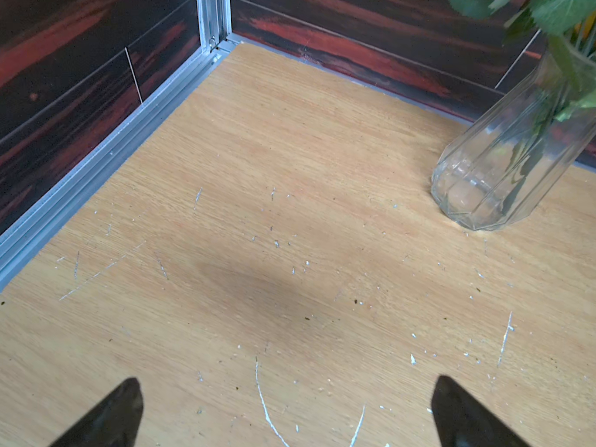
> To center the vase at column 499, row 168 on the gripper's axis, what sideways and vertical motion is required?
a: right by 21.4 cm, up by 0.5 cm
b: left by 21.4 cm, up by 0.5 cm
a
> Along the approach vector, what's the offset from the TCP to the vase?
a: 13.6 cm
b: 21.8 cm
c: 8.4 cm
d: 35.0 cm
b
